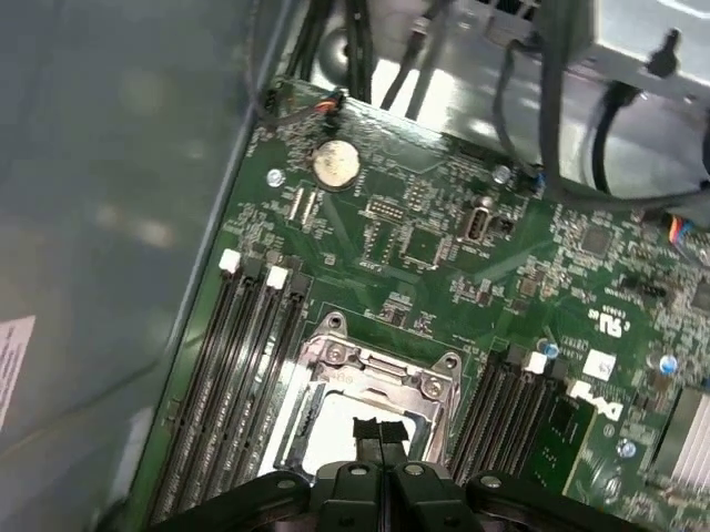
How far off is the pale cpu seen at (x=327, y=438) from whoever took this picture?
19.5 centimetres.
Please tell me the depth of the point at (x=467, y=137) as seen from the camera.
21.0 centimetres.
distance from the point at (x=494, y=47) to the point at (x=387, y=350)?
15.3 centimetres.
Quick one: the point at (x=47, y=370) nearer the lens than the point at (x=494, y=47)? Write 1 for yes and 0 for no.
1
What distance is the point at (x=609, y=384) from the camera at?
20.5 centimetres.
